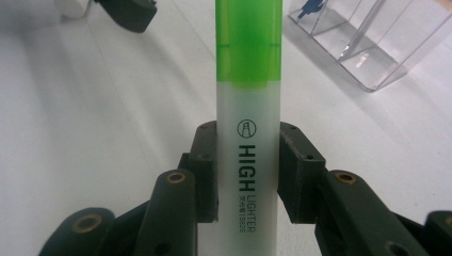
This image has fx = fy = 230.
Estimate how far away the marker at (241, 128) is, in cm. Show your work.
True size ≈ 2.2 cm
Edge pixels: (216, 128), (279, 128)
Size in pixels = 279 - 216 = 63 px
Depth = focal length × true size / size in pixels = 230 × 2.2 / 63 = 8.0 cm
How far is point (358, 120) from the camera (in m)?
0.20
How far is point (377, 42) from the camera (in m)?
0.18
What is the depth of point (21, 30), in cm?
22.3
